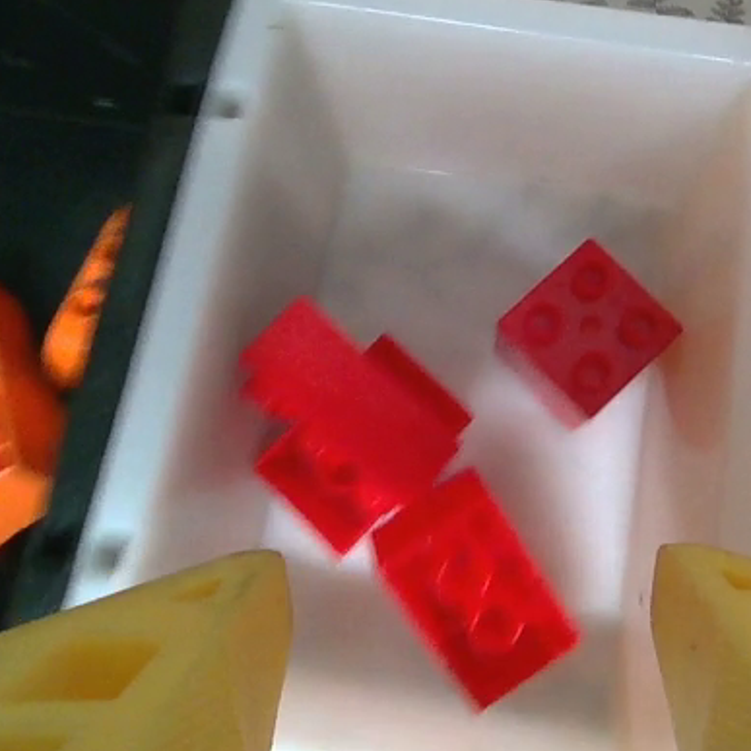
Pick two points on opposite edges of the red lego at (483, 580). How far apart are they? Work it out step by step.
Actual size ≈ 3.1 cm
Edge pixels: (418, 625), (527, 552)
Apparent size = √((527 - 418)² + (625 - 552)²) = 131 px
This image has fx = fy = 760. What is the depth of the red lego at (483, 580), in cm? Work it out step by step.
Distance from the camera = focal length · actual size / apparent size = 760 · 3.1 / 131 = 18.0 cm
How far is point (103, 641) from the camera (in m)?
0.071
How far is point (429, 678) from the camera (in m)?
0.197
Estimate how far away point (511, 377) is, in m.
0.216
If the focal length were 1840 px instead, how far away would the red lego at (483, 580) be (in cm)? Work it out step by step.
Distance from the camera = focal length · actual size / apparent size = 1840 · 3.1 / 131 = 43.5 cm
